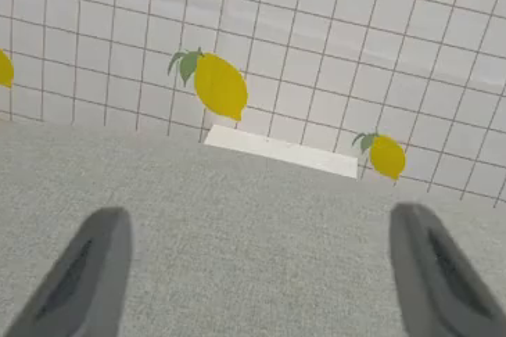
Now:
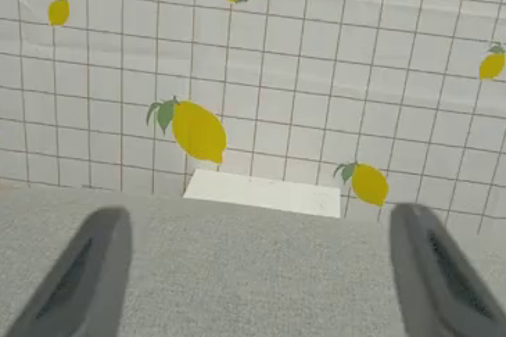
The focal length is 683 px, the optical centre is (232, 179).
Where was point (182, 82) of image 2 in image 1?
[209, 34]
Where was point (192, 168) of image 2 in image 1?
[209, 123]
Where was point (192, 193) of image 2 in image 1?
[207, 147]
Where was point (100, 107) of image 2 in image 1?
[122, 51]
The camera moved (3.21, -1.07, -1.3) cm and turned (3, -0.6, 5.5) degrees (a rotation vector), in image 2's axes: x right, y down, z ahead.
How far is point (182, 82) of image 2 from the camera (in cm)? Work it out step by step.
Same point in image 1: (209, 34)
Lens distortion: small
Corrected for the turn = (209, 34) rotated by (-3, 0.6, -5.5) degrees = (204, 73)
Parallax in x = 204 - 182 = 22 px
Pixels from centre = 204 - 232 = -28 px
Depth = (focal length * move right - pixels from centre * move ahead) / parallax = (683 * 3.21 - (-28) * (-1.3)) / 22 = (2192.43 - 36.4) / 22 = 2156.03 / 22 = 98.0 cm
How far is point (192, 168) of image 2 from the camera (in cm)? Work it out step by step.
Same point in image 1: (209, 123)
Lens distortion: small
Corrected for the turn = (209, 123) rotated by (-3, 0.6, -5.5) degrees = (213, 161)
Parallax in x = 213 - 192 = 21 px
Pixels from centre = 213 - 232 = -19 px
Depth = (focal length * move right - pixels from centre * move ahead) / parallax = (683 * 3.21 - (-19) * (-1.3)) / 21 = (2192.43 - 24.7) / 21 = 2167.73 / 21 = 103.2 cm
